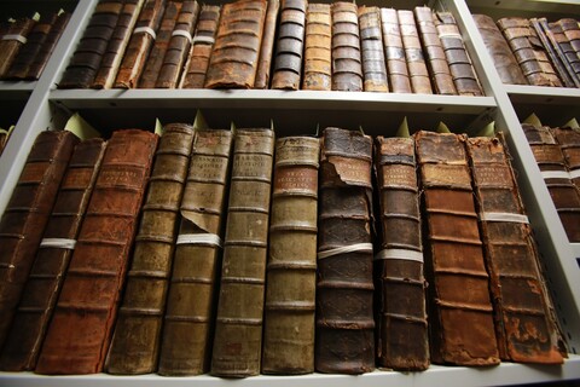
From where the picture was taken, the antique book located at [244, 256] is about 19.7 in away.
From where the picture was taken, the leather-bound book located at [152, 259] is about 19.8 in away.
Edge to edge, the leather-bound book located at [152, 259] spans 2.1 in.
